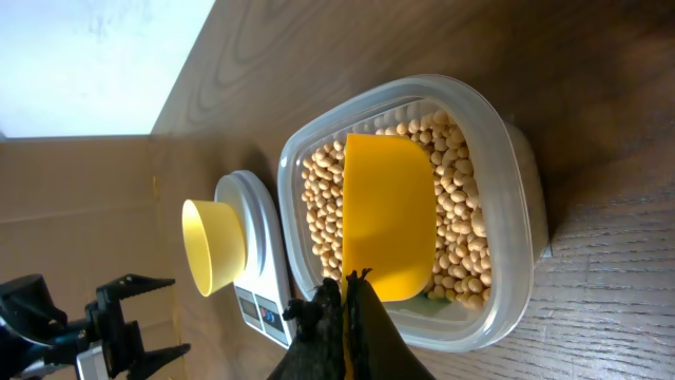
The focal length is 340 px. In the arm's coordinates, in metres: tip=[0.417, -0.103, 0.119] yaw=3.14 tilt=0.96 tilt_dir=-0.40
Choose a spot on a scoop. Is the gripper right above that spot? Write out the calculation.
Scoop: pixel (390, 196)
Where the gripper would land: (405, 289)
Gap right in the picture ~ -0.009 m
Gap up in the picture ~ 0.030 m
Picture right, in the arm's axes = (cos(yaw), sin(yaw)) = (cos(3.14), sin(3.14)) = (-1.000, 0.002)
Picture up, in the arm's axes = (-sin(yaw), cos(yaw)) = (-0.002, -1.000)
Move = gap right * picture right + gap up * picture up = -0.009 * (-1.000, 0.002) + 0.030 * (-0.002, -1.000) = (0.009, -0.030) m
New position = tip + move = (0.417, -0.103) + (0.009, -0.030) = (0.426, -0.133) m
Length of the move = sqrt(0.009**2 + (-0.030)**2) = 0.031 m
Lined up (within 0.02 m)? 0.031 >= 0.02, so no
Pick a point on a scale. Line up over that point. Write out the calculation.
Scale: pixel (261, 284)
Where the gripper would land: (405, 289)
Gap right in the picture ~ -0.309 m
Gap up in the picture ~ -0.118 m
Picture right, in the arm's axes = (cos(yaw), sin(yaw)) = (cos(3.14), sin(3.14)) = (-1.000, 0.002)
Picture up, in the arm's axes = (-sin(yaw), cos(yaw)) = (-0.002, -1.000)
Move = gap right * picture right + gap up * picture up = -0.309 * (-1.000, 0.002) + (-0.118) * (-0.002, -1.000) = (0.309, 0.117) m
New position = tip + move = (0.417, -0.103) + (0.309, 0.117) = (0.726, 0.014) m
Length of the move = sqrt(0.309**2 + 0.117**2) = 0.330 m
Lined up to begin with (within 0.02 m)? 0.330 >= 0.02, so no
